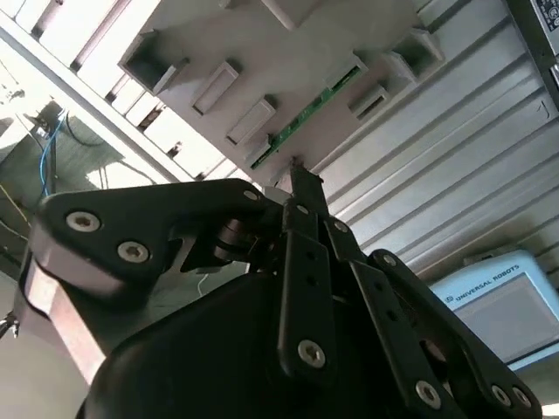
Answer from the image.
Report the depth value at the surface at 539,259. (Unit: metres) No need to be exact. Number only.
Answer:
0.43
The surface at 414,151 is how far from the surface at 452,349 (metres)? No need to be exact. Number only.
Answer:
0.30
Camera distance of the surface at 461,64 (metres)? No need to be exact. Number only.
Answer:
0.32
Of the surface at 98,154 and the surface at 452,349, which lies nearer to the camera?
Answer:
surface at 452,349
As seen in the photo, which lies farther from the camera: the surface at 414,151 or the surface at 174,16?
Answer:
surface at 414,151
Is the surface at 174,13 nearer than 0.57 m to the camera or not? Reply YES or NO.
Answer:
YES
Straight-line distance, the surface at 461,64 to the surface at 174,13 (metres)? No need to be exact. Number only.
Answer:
0.26
